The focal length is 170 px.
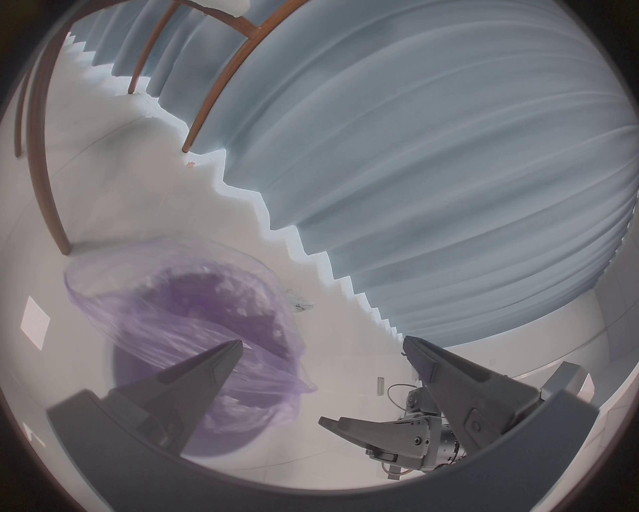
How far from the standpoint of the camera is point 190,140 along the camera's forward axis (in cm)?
36.0

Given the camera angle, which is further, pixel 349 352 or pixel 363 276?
pixel 363 276

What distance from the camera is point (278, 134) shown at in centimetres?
36.0

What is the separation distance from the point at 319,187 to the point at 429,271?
60.1 cm

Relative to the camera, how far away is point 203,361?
0.06 m

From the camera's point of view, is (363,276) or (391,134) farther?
(363,276)

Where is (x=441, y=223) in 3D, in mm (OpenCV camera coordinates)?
(430, -118, 525)

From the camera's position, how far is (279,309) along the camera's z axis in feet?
0.79

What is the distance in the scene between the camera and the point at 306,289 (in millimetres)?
667

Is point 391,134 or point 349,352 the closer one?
point 391,134

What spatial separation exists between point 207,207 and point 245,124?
0.28 m

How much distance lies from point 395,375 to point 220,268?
151.9 centimetres

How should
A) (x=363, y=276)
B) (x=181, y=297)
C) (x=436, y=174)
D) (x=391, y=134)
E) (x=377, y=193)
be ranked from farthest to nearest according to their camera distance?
(x=363, y=276) > (x=377, y=193) > (x=436, y=174) > (x=391, y=134) > (x=181, y=297)

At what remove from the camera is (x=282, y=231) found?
66.1 cm

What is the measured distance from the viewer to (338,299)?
2.713 feet

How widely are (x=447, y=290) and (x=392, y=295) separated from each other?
1.022 feet

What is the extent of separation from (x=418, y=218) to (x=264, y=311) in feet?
1.98

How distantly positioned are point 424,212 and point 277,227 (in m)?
0.53

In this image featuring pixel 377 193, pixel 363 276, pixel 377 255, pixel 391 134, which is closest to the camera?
pixel 391 134

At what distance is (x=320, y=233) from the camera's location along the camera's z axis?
62.3 centimetres

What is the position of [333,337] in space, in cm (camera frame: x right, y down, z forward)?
(6.2, 34.8, 70.4)

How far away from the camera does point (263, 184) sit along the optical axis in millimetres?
546

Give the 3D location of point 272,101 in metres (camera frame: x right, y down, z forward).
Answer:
(-0.132, -0.429, 0.367)
